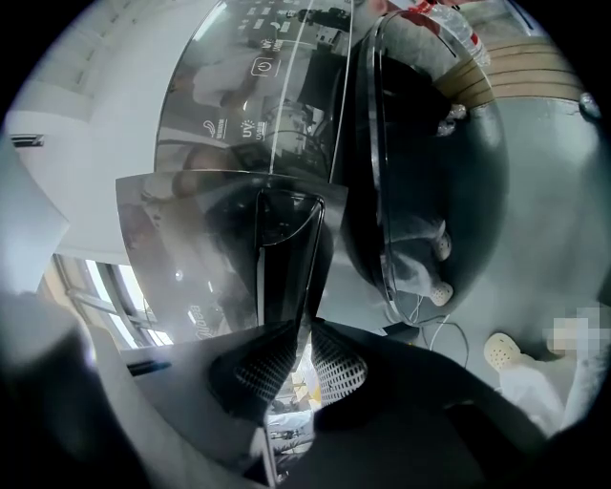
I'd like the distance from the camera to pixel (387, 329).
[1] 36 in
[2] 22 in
[2]
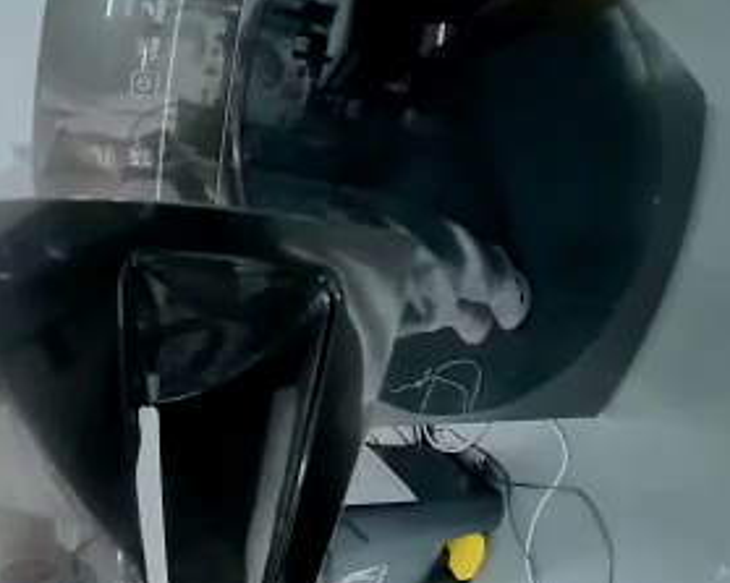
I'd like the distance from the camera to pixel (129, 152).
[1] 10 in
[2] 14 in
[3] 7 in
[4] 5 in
[1]
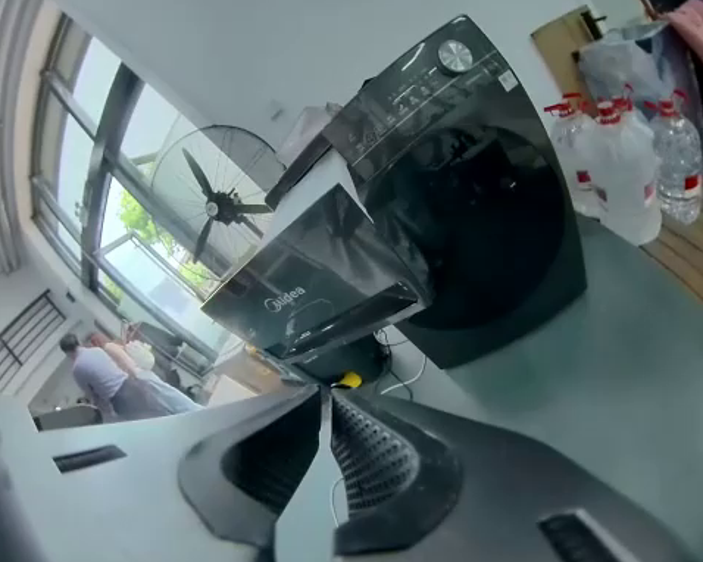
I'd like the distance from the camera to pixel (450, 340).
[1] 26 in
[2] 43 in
[1]
